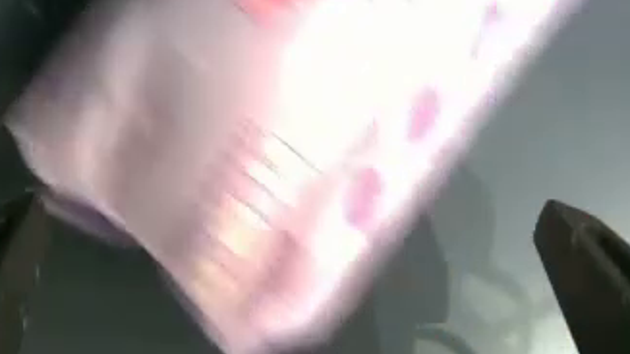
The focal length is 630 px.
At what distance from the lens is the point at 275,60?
156 millimetres

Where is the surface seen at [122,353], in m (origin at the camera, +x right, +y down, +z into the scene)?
(-0.089, 0.082, 0.279)

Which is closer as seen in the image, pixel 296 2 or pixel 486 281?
pixel 296 2

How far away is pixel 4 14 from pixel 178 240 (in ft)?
0.517

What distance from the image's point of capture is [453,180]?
0.854 ft

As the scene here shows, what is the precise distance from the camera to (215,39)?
0.524ft

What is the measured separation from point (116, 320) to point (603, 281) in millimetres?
228

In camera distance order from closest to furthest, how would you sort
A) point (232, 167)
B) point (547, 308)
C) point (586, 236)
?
1. point (586, 236)
2. point (232, 167)
3. point (547, 308)

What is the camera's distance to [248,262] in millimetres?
160

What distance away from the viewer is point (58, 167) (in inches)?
7.14

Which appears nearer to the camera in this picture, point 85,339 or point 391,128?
point 391,128

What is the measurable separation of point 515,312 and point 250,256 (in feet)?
0.429

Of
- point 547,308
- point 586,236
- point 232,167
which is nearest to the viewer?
point 586,236

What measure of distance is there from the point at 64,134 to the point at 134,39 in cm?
3.6

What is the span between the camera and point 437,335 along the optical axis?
0.251 metres

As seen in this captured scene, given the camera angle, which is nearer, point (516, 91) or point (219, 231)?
point (219, 231)

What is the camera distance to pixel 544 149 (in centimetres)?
25.5

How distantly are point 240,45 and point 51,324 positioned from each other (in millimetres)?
199

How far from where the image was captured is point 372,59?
15.9 centimetres

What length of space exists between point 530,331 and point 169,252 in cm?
14.9

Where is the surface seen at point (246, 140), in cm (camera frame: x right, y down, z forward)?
(-1.7, -0.9, 15.6)

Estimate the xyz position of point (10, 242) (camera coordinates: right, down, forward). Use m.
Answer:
(-0.052, 0.011, 0.103)

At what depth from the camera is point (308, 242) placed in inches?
6.57
